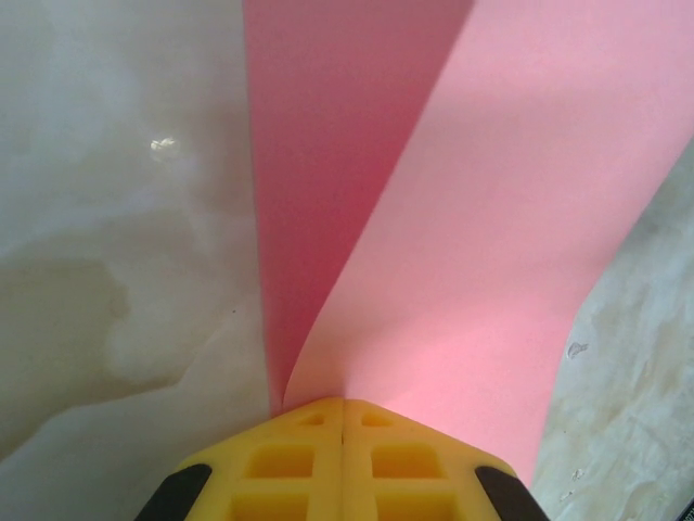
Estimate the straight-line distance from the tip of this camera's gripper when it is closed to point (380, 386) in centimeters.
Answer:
1.1

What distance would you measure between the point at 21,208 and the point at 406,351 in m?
0.076

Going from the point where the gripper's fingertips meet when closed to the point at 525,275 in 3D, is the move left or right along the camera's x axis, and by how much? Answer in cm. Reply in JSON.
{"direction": "right", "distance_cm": 5.1}

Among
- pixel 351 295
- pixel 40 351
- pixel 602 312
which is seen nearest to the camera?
pixel 40 351

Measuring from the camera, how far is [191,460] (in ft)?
0.214

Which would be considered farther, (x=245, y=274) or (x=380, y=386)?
(x=380, y=386)

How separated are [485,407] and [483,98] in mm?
85

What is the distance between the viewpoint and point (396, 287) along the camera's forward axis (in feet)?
0.300

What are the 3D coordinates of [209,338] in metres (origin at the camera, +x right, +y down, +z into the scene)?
(-0.022, 0.013, 0.072)

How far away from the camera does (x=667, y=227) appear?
0.168 m

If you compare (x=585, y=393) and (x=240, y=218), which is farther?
(x=585, y=393)

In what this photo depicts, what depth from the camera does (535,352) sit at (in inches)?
5.22

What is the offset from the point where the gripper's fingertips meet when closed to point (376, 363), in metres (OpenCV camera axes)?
(0.007, -0.012, 0.001)

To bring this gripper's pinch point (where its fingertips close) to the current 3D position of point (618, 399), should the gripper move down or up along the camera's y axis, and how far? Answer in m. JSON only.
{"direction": "down", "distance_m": 0.026}

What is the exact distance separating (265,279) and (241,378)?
1.9 cm

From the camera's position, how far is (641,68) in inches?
4.83

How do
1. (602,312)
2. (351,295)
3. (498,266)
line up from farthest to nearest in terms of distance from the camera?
(602,312), (498,266), (351,295)

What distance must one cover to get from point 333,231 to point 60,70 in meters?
0.047

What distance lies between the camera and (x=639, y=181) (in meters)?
0.143

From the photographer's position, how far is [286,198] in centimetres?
7.2

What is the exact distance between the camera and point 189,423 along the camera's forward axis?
0.243 ft

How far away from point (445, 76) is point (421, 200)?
2.5cm

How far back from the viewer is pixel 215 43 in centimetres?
6.1

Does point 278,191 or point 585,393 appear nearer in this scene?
point 278,191

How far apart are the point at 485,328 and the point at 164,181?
87 mm

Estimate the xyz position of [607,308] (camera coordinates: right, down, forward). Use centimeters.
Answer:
(9.9, 1.6, 15.6)

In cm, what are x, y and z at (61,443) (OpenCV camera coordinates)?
(-4.2, 2.7, 6.3)
